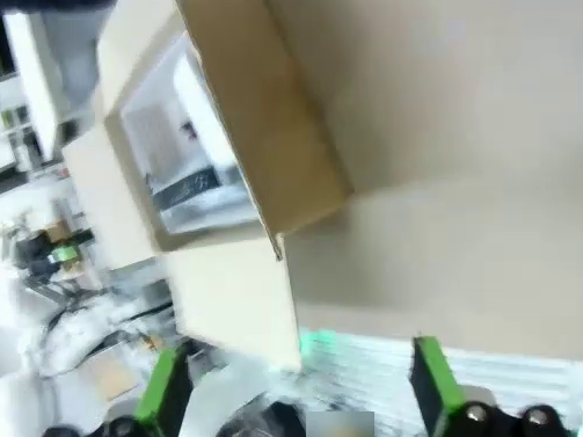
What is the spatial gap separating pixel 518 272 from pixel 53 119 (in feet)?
5.70

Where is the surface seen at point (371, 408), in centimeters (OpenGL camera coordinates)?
(17.9, -41.9, -84.9)

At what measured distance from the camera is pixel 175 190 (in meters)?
0.53

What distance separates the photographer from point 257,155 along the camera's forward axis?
14.53 inches

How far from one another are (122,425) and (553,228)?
1.017ft

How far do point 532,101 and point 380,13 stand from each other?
14.5 cm

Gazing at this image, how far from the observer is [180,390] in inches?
4.94

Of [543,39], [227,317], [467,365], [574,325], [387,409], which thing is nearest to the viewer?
[543,39]

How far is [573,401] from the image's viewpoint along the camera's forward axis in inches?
17.09

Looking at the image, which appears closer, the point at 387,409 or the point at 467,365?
the point at 467,365

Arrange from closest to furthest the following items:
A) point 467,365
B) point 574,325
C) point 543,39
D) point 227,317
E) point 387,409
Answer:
point 543,39 → point 574,325 → point 227,317 → point 467,365 → point 387,409

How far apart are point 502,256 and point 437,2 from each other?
212mm

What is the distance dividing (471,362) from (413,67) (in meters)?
0.47

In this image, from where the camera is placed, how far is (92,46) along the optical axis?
7.043ft

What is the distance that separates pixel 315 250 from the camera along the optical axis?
52.1 centimetres

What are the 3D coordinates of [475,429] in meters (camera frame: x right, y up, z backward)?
(0.046, -0.051, -0.087)

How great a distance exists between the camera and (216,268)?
0.51m

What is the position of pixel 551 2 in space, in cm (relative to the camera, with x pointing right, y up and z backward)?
(17.4, 14.5, -21.5)

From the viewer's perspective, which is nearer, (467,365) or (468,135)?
(468,135)

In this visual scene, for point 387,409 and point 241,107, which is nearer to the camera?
point 241,107

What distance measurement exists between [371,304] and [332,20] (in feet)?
1.04

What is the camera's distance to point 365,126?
1.255 ft

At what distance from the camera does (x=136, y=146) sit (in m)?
0.65
